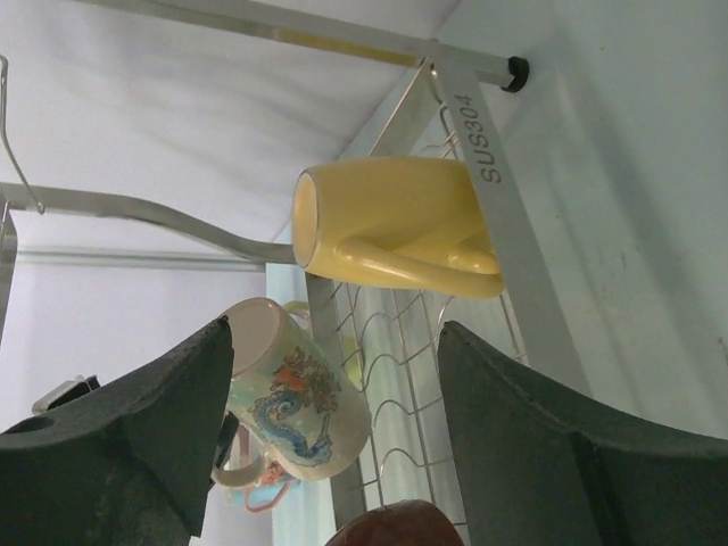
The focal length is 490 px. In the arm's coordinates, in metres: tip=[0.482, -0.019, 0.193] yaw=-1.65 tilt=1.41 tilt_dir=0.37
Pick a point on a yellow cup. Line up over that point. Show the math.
Yellow cup: pixel (387, 218)
Where the gripper would land: (720, 341)
Error right in the image ≈ -0.079 m
Error up in the image ≈ 0.066 m
Image right, in the arm's axes = (cos(yaw), sin(yaw)) = (cos(-1.65), sin(-1.65)) = (-0.079, -0.997)
Image up, in the arm's axes = (-sin(yaw), cos(yaw)) = (0.997, -0.079)
Move = error right × image right + error up × image up = -0.079 × (-0.079, -0.997) + 0.066 × (0.997, -0.079) = (0.072, 0.074) m
Target = tip + move = (0.482, -0.019) + (0.072, 0.074) = (0.554, 0.055) m
Distance to move = √(0.072² + 0.074²) = 0.103 m
Lined up already (within 0.02 m)? 0.103 ≥ 0.02, so no
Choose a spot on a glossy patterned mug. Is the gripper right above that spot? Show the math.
Glossy patterned mug: pixel (297, 403)
Where the gripper would land: (720, 341)
Error right in the image ≈ -0.209 m
Error up in the image ≈ -0.034 m
Image right, in the arm's axes = (cos(yaw), sin(yaw)) = (cos(-1.65), sin(-1.65)) = (-0.079, -0.997)
Image up, in the arm's axes = (-sin(yaw), cos(yaw)) = (0.997, -0.079)
Move = error right × image right + error up × image up = -0.209 × (-0.079, -0.997) + (-0.034) × (0.997, -0.079) = (-0.017, 0.211) m
Target = tip + move = (0.482, -0.019) + (-0.017, 0.211) = (0.465, 0.192) m
Distance to move = √((-0.017)² + 0.211²) = 0.212 m
Lined up (within 0.02 m)? 0.212 ≥ 0.02, so no
